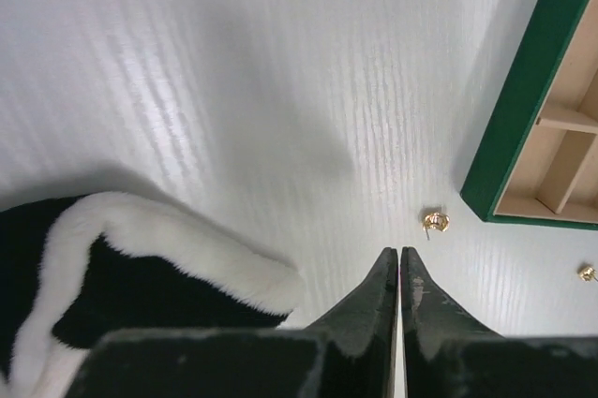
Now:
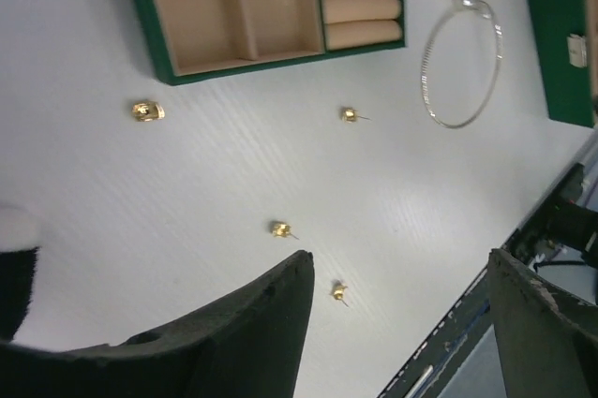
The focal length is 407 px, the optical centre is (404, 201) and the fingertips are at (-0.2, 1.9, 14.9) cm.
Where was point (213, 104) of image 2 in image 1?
[486, 233]
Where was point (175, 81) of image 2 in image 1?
[488, 218]
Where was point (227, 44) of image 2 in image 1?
[535, 186]
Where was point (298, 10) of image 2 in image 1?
out of view
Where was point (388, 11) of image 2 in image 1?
out of view
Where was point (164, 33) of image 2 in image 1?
[507, 175]
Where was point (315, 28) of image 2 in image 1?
out of view
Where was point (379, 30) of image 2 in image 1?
out of view
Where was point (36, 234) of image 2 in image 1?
[296, 301]
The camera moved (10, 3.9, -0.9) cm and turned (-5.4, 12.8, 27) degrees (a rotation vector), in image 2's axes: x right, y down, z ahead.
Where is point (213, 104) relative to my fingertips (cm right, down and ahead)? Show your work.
In image 1: (486, 233)
Lens distortion: small
Without the rotation = (486, 233) rotated by (5.4, -12.8, -27) degrees = (394, 177)
Parallax in x = 394 − 213 = 181 px
Pixels from centre = 394 − 404 = -10 px
Depth = (focal length × move right − pixels from centre × move ahead) ÷ parallax = (407 × 10 − (-10) × (-0.9)) ÷ 181 = (4070 − 9) ÷ 181 = 4061 ÷ 181 = 22.4 cm
Right of the camera = (x − centre x) × depth ÷ focal length = (213 − 404) × 22.4 ÷ 407 = -10.5 cm
Down from the camera = (y − centre y) × depth ÷ focal length = (104 − 201) × 22.4 ÷ 407 = -5.3 cm
From the fingertips = (right, down, depth) − fingertips = (-10.5, -5.3, 22.4) − (-0.2, 1.9, 14.9) = (-10.3, -7.2, 7.5) cm
Would closing now pinch that exact spot? no
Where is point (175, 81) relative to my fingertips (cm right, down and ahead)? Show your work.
In image 1: (488, 218)
Lens distortion: small
Without the rotation = (488, 218) rotated by (5.4, -12.8, -27) degrees = (389, 162)
Parallax in x = 389 − 175 = 214 px
Pixels from centre = 389 − 404 = -15 px
Depth = (focal length × move right − pixels from centre × move ahead) ÷ parallax = (407 × 10 − (-15) × (-0.9)) ÷ 214 = (4070 − 13.5) ÷ 214 = 4056.5 ÷ 214 = 19.0 cm
Right of the camera = (x − centre x) × depth ÷ focal length = (175 − 404) × 19.0 ÷ 407 = -10.7 cm
Down from the camera = (y − centre y) × depth ÷ focal length = (81 − 201) × 19.0 ÷ 407 = -5.6 cm
From the fingertips = (right, down, depth) − fingertips = (-10.7, -5.6, 19.0) − (-0.2, 1.9, 14.9) = (-10.5, -7.5, 4.1) cm
Would closing now pinch that exact spot? no
